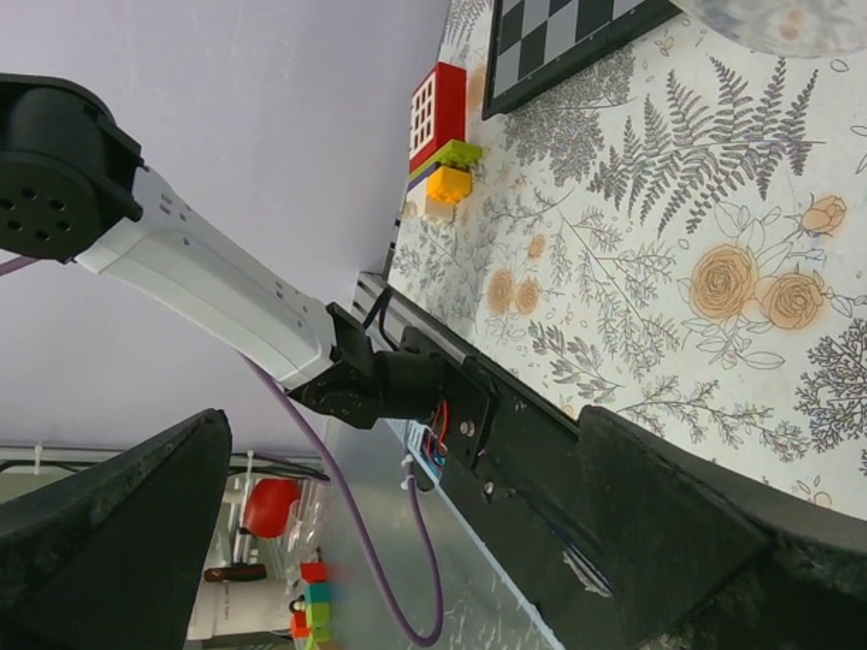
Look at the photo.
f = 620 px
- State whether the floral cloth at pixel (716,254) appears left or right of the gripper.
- right
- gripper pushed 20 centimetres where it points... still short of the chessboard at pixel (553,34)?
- yes
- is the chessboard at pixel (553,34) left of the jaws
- no
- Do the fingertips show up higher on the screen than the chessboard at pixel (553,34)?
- no
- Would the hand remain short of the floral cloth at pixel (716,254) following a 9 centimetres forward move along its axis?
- yes
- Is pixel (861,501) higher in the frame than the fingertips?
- no
